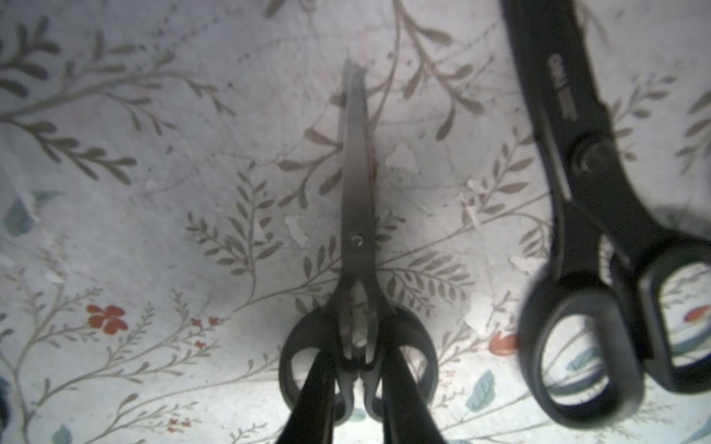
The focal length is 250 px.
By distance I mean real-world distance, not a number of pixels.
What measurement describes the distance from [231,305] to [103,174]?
0.05m

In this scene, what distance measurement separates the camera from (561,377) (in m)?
0.10

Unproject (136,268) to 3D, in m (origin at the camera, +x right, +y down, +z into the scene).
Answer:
(-0.070, 0.014, 0.079)

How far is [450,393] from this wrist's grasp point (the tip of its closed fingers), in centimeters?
4.3

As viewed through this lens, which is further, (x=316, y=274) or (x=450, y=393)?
(x=450, y=393)

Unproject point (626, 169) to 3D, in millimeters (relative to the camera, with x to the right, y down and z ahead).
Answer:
(74, -13, 68)

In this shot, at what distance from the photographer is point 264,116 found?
6.3cm

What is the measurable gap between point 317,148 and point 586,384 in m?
0.14

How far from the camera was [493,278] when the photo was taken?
0.08m

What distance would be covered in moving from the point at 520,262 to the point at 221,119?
95mm

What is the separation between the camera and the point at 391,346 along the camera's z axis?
8.3 centimetres

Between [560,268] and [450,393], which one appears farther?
[450,393]

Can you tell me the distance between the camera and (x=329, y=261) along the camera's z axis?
0.08 meters

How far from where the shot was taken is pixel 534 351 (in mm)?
83

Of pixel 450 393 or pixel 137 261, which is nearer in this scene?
pixel 137 261

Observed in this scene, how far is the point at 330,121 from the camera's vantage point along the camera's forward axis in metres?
0.06

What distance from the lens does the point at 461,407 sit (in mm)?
106

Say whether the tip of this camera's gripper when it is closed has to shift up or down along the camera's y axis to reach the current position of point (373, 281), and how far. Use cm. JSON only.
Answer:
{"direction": "up", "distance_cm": 3.3}

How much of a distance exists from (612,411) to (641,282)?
0.06m

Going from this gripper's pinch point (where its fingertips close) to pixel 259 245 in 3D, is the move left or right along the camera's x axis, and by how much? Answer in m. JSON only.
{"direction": "left", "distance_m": 0.029}

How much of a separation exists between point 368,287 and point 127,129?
76 mm

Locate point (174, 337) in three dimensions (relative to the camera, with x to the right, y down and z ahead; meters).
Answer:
(-0.065, 0.040, 0.090)

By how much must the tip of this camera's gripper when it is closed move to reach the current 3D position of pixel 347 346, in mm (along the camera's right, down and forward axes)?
(-3, -9, -7)

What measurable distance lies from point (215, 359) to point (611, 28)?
0.15m

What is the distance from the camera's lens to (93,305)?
0.276 feet
